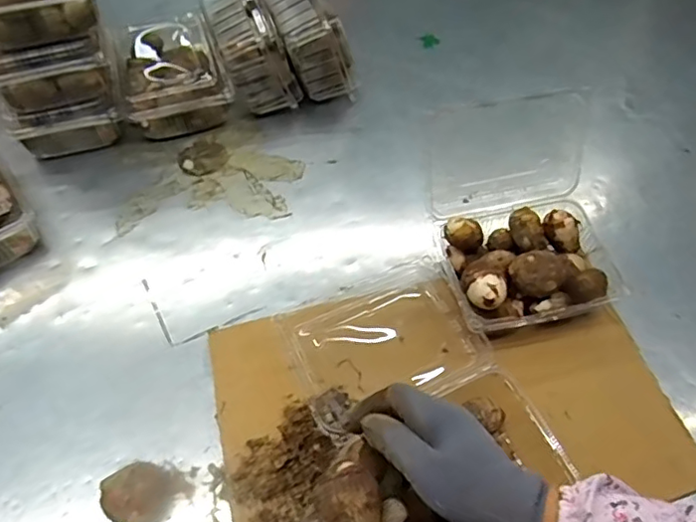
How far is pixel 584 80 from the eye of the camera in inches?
31.66

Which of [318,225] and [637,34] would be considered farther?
[637,34]

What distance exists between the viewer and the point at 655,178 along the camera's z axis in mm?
680

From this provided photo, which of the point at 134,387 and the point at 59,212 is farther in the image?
the point at 59,212

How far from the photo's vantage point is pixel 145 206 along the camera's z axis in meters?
0.67

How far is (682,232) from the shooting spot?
63.0 cm

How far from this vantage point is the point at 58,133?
0.68 m

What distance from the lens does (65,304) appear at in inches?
23.81

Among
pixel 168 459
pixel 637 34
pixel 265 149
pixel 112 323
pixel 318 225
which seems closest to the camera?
pixel 168 459

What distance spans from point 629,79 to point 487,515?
0.69 metres

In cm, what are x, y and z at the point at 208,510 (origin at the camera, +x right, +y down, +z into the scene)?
(-11.4, 20.7, 49.3)

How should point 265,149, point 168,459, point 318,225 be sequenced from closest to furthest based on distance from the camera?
point 168,459 < point 318,225 < point 265,149

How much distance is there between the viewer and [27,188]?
69.8cm

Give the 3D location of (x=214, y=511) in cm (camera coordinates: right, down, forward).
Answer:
(-10.9, 20.8, 49.2)

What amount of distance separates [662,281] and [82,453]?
0.60 m

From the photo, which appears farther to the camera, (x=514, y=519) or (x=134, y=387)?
(x=134, y=387)

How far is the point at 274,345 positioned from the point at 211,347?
0.200ft

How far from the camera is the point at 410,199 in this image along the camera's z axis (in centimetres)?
66.4

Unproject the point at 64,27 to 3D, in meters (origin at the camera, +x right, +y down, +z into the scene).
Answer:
(-0.284, -0.237, 0.586)

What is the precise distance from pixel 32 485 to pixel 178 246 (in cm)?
25.4

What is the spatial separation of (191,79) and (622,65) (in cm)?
61.1

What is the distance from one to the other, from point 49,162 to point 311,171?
1.046 feet

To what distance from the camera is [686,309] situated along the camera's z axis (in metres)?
0.58
